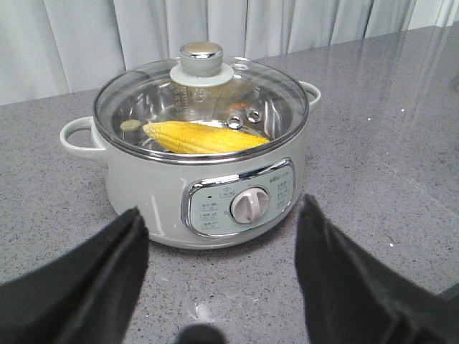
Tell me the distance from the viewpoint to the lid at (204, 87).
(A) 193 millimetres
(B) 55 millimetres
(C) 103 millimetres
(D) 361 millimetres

D

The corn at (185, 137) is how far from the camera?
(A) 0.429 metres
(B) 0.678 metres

A

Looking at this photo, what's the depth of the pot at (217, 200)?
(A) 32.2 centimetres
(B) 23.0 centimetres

A

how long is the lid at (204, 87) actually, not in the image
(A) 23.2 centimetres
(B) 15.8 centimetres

A

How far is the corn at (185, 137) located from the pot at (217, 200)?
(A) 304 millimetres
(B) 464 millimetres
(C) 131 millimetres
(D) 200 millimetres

C

